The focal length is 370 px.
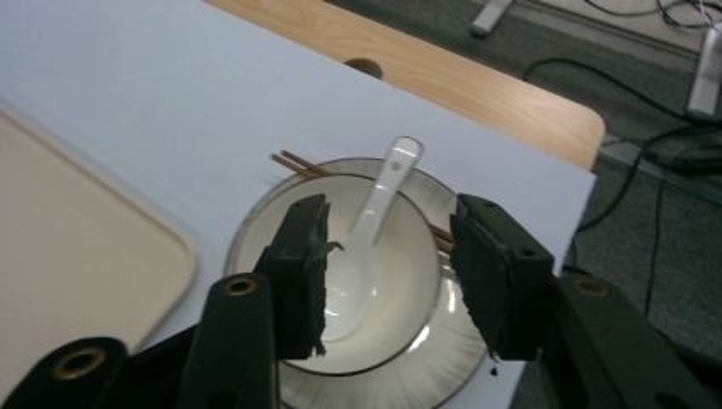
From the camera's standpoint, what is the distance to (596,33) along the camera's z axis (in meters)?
1.400

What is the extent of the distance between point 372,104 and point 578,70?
127.6 cm

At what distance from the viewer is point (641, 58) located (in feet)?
4.412

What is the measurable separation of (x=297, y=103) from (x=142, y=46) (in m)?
0.189

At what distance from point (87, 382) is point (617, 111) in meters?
1.507

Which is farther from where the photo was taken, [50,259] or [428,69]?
[428,69]

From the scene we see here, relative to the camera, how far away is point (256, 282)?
0.070 meters

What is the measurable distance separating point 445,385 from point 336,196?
13.1 centimetres

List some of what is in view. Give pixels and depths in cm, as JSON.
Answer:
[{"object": "white ceramic soup spoon", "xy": [375, 225], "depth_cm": 22.6}]

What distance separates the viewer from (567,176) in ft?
1.044

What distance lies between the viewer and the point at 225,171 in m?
0.322

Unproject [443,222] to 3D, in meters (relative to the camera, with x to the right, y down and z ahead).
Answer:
(0.063, 0.014, 0.279)

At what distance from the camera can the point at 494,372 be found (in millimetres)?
248

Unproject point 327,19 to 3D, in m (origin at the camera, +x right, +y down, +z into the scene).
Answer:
(-0.040, -0.227, 0.454)

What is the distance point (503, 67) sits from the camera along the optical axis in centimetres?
130.9

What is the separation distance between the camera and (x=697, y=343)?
2.890 ft

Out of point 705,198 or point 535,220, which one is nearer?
point 535,220

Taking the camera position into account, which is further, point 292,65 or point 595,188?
point 595,188
